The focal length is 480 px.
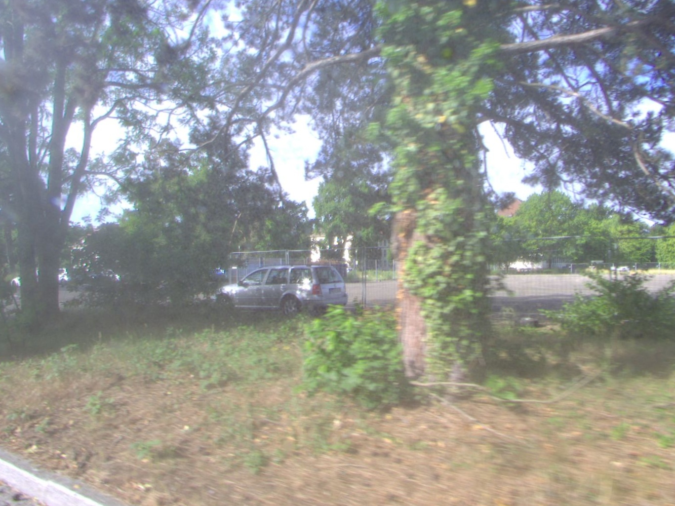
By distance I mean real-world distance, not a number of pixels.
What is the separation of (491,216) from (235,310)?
30.7 ft

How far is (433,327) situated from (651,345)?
5.47 metres

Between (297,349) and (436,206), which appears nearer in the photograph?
(436,206)

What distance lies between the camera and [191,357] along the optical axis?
6.19 m

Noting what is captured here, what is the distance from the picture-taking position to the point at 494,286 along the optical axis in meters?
4.11

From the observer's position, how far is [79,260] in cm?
969

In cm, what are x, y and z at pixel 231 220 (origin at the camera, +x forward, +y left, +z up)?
(1215, 260, 76)

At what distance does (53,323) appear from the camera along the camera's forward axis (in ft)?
34.4

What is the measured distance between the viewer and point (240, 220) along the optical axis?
12.2 metres

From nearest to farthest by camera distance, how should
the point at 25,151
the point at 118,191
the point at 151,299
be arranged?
the point at 25,151 → the point at 151,299 → the point at 118,191

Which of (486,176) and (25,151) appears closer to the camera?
(486,176)

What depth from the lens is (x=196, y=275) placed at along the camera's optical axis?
40.3ft

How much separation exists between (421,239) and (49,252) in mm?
9947

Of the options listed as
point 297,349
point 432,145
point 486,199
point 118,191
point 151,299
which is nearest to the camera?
point 432,145

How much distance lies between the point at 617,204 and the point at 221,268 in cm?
1033

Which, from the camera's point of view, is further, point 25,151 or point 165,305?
point 165,305

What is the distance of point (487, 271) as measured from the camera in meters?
4.05

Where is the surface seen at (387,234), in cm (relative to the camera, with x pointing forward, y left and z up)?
(1357, -141, 51)

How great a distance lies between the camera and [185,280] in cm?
1112

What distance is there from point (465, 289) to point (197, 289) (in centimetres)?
797

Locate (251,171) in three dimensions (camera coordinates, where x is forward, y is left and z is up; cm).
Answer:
(1075, 186, 170)

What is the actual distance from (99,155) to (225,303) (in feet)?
17.2

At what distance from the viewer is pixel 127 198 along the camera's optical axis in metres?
12.7
